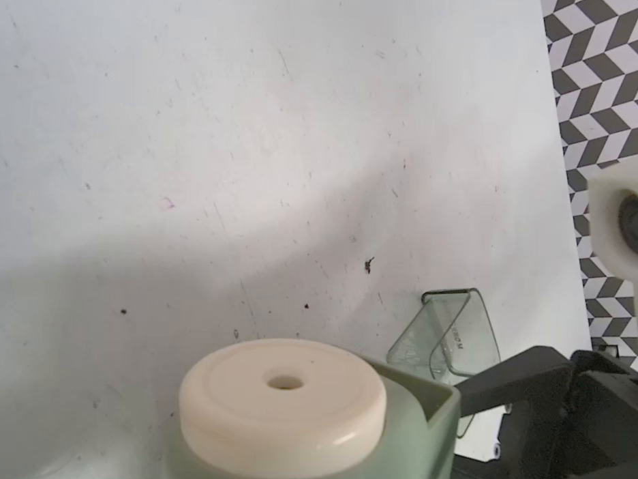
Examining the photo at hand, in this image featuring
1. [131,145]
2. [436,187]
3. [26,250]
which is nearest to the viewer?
[26,250]

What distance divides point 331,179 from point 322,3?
0.08 metres

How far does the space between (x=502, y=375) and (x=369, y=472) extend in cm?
9.5

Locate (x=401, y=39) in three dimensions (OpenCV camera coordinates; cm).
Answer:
(4.9, -10.8, 28.6)

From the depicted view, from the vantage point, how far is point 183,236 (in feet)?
0.51

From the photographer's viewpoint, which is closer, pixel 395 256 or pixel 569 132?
pixel 395 256

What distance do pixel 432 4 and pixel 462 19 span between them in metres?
0.05

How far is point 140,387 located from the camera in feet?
0.45

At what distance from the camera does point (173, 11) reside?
16.5 cm

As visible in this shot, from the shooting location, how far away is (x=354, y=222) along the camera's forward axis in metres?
0.23

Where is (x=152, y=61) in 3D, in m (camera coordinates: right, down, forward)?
(-0.055, -0.054, 0.156)

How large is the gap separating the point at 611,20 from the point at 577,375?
43.9 cm

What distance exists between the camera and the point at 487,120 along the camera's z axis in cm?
38.3

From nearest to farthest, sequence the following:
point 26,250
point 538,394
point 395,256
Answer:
point 26,250
point 538,394
point 395,256

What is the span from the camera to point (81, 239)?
0.13 m

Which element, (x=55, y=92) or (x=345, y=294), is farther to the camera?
(x=345, y=294)

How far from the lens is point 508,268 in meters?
0.39

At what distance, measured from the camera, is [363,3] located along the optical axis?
259 mm

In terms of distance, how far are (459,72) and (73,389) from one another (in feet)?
1.05

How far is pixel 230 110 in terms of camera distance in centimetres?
17.9

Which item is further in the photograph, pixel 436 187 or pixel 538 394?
pixel 436 187

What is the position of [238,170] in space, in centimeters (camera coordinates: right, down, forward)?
(-3.1, -2.4, 17.8)

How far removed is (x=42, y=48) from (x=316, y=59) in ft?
0.41
